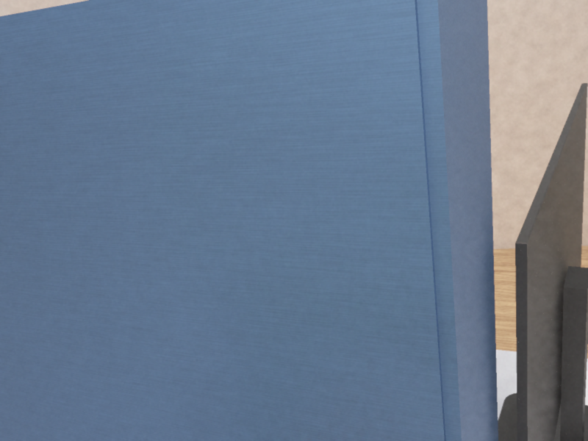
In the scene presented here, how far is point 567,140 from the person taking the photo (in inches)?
25.14

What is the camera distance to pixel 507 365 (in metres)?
0.998

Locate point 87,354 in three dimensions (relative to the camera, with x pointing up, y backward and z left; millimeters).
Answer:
(-100, -434, 154)

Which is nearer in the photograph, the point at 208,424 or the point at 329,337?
the point at 329,337

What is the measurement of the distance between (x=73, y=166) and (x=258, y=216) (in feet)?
0.423

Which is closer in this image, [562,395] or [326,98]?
[326,98]

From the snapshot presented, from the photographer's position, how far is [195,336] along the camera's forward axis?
1.242 feet

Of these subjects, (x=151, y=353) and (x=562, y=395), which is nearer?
(x=151, y=353)

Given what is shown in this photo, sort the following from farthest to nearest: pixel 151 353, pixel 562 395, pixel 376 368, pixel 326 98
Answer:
pixel 562 395 → pixel 151 353 → pixel 376 368 → pixel 326 98

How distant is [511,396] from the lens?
0.912 metres

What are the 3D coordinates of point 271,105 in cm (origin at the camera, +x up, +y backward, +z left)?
(5.7, -29.0, 1.1)

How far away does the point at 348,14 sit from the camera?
257mm

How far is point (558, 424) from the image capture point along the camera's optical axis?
0.844 metres

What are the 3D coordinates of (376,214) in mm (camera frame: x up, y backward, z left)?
(3, -290, -41)

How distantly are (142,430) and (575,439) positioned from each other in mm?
578

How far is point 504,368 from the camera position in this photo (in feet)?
3.255

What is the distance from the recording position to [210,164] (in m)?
0.320

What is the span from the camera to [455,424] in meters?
0.325

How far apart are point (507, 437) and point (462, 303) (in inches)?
24.34

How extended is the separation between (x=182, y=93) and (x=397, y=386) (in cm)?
19.9

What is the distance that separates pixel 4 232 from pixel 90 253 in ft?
0.255

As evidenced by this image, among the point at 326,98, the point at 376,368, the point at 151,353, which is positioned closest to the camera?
the point at 326,98
